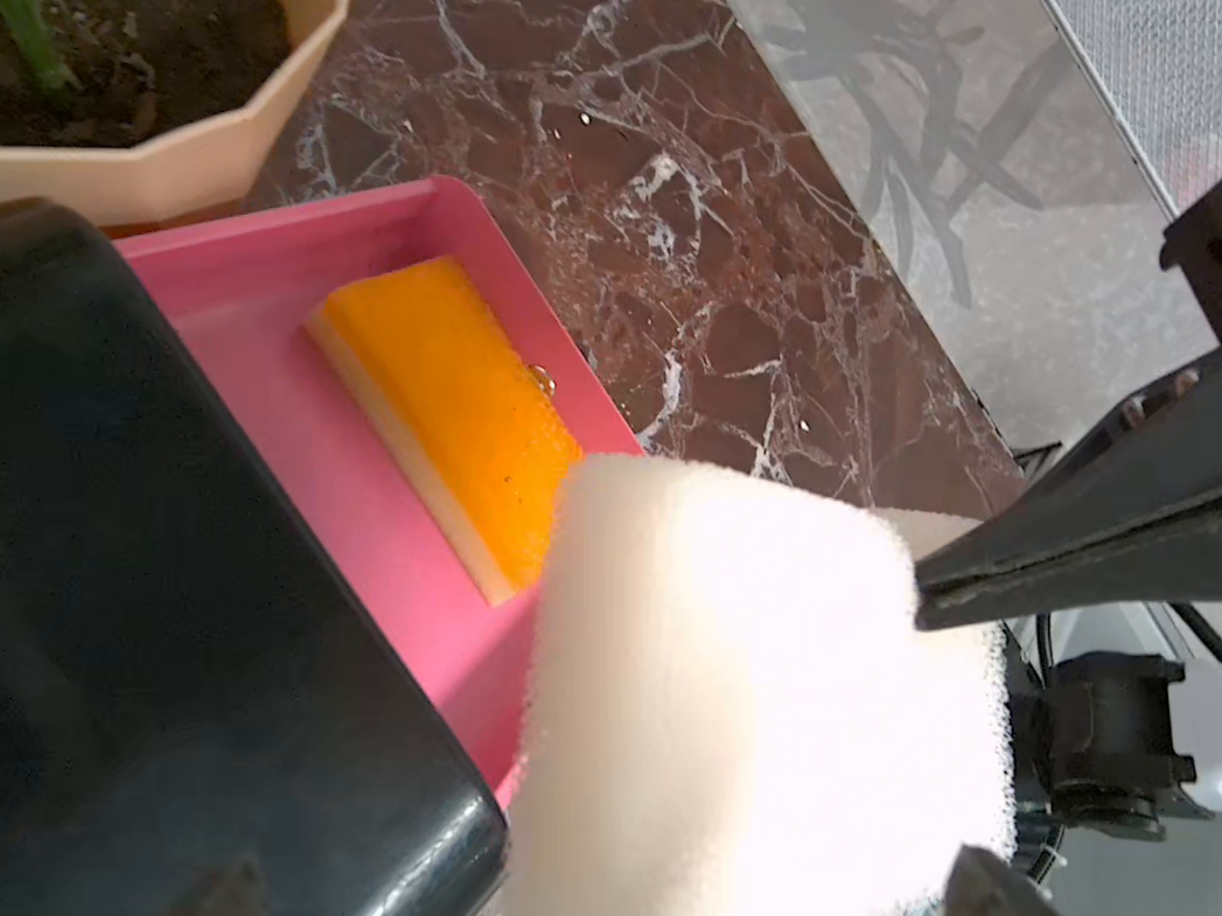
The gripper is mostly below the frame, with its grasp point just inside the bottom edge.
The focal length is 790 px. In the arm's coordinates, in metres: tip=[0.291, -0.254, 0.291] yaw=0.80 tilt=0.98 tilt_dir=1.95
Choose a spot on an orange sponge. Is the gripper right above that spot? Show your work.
Orange sponge: pixel (454, 407)
Spot straight below the gripper: (529, 878)
Offset right in the picture: about 0.032 m, ignoring height (the point only appears left of the landing spot because of the viewpoint)
Offset up in the picture: about 0.131 m
Picture right, in the arm's axes = (cos(yaw), sin(yaw)) = (cos(0.80), sin(0.80)) = (0.697, 0.717)
Picture up, in the arm's axes = (-sin(yaw), cos(yaw)) = (-0.717, 0.697)
Move = offset right * picture right + offset up * picture up = 0.032 * (0.697, 0.717) + 0.131 * (-0.717, 0.697) = (-0.072, 0.114) m
Target = tip + move = (0.291, -0.254) + (-0.072, 0.114) = (0.219, -0.140) m
Distance to move = sqrt((-0.072)^2 + 0.114^2) = 0.135 m
Lined up (within 0.02 m)? 0.135 >= 0.02, so no
